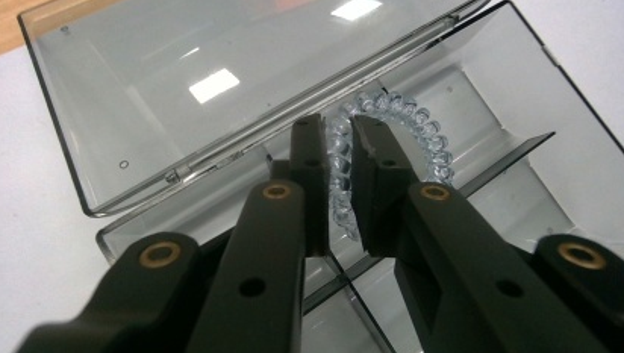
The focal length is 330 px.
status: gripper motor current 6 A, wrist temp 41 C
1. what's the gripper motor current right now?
The gripper motor current is 6 A.
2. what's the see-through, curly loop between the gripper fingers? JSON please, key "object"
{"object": "spiral coil hair tie"}
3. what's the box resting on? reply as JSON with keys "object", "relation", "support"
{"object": "box", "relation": "on", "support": "white surface"}
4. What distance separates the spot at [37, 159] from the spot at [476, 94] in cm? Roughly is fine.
approx 22 centimeters
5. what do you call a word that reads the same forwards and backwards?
It's called a palindrome.
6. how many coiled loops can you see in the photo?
There is one coiled loop.
